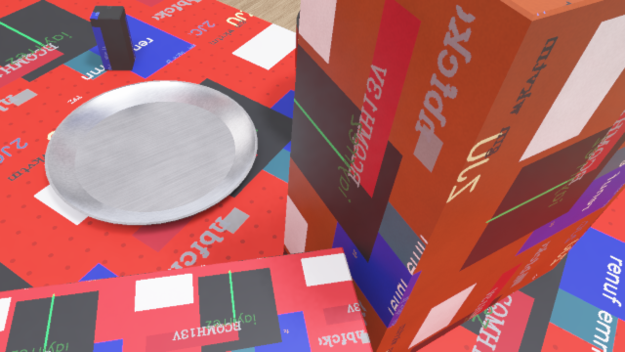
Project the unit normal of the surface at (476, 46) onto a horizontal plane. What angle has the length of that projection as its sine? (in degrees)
90
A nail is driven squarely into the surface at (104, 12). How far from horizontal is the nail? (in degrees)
90
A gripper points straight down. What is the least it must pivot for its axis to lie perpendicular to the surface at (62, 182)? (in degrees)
31
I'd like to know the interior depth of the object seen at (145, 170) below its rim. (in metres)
0.01
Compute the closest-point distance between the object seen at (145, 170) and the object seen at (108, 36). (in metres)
0.03
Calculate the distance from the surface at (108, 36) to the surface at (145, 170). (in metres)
0.13
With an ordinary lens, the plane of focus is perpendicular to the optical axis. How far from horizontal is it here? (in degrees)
42
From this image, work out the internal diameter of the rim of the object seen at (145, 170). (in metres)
0.14
